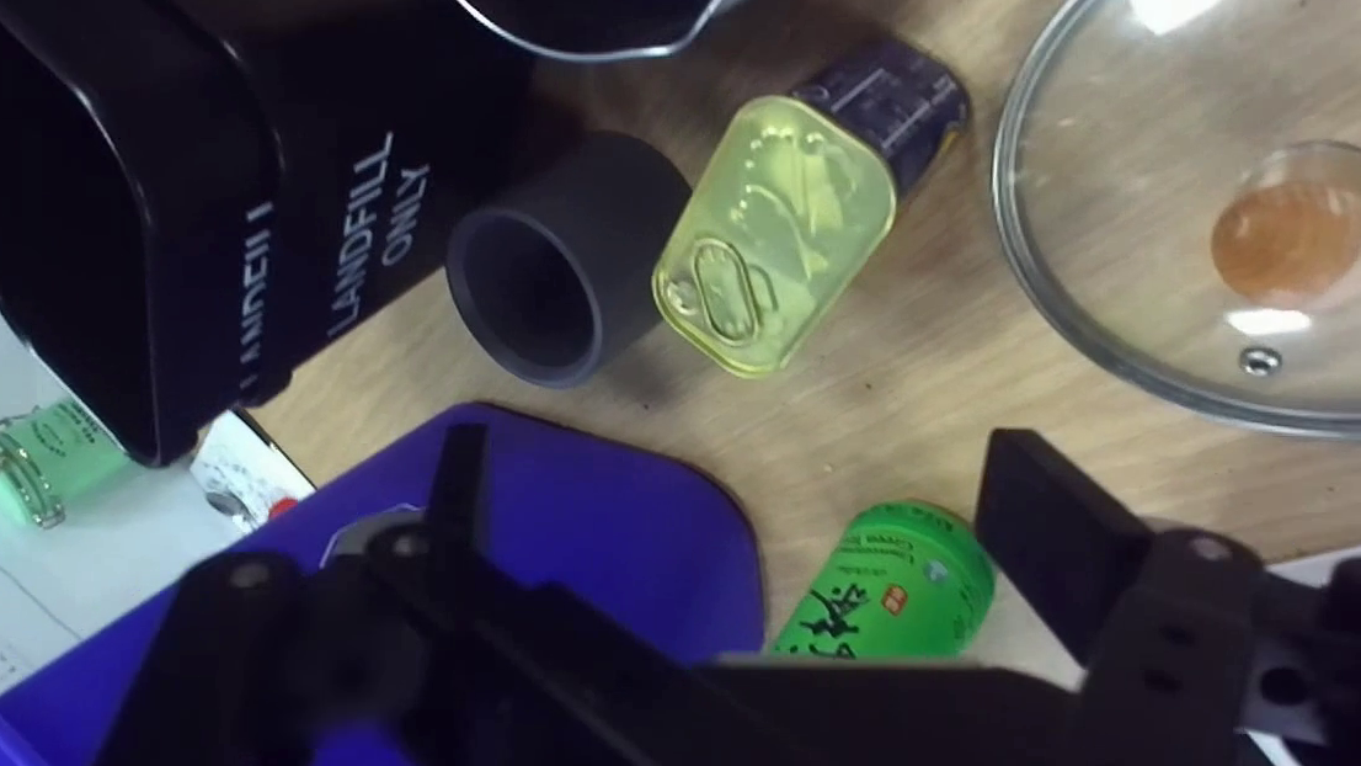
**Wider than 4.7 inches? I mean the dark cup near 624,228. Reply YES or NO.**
NO.

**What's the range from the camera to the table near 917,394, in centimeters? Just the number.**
37

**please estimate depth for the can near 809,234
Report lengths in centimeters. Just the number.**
27

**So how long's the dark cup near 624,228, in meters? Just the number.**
0.12

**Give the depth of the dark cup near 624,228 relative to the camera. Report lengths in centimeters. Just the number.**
37

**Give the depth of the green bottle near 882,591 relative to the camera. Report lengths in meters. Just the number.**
0.35

